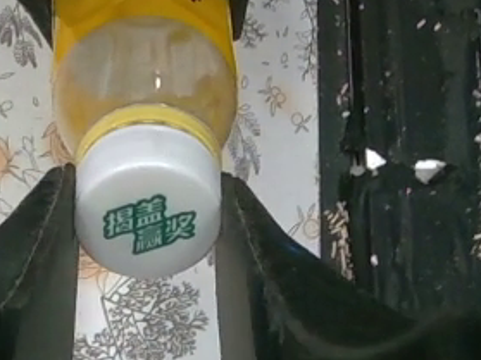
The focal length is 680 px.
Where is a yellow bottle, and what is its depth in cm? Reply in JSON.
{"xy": [145, 85], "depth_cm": 15.3}
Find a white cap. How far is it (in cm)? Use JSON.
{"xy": [149, 178], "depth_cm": 13.1}
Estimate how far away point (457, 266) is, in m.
0.317
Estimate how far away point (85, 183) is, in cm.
13.4
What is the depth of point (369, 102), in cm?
33.5
